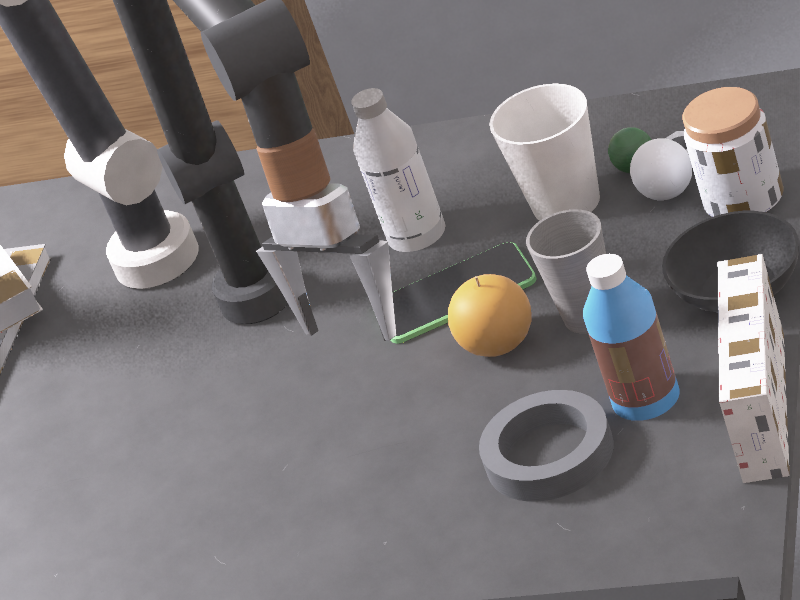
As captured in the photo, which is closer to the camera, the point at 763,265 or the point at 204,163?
the point at 763,265

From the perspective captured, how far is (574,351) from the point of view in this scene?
2.296 metres

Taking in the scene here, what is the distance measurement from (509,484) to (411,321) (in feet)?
0.889

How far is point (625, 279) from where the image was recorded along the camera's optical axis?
2.142 metres

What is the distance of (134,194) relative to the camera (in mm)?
2500

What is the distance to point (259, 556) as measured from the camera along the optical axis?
86.94 inches

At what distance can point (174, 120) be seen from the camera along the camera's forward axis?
2.322 meters

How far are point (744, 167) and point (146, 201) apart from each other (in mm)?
582

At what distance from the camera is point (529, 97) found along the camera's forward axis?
2.445 meters

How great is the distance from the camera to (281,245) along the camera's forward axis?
6.494ft

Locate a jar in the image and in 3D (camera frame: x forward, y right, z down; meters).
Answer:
[731,152], at (2.315, 0.291, -0.129)

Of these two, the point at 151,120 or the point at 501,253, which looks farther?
the point at 151,120

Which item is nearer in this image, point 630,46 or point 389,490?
point 389,490

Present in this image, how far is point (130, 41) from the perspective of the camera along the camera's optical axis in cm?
226.0

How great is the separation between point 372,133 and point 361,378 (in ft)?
0.753

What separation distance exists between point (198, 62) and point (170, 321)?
0.964 m

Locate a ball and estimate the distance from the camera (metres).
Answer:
(626,147), 2.446 metres

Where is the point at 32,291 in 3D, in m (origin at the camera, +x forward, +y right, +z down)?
(2.608, -0.363, -0.008)

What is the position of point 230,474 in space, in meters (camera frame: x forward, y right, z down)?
(2.303, -0.148, 0.152)
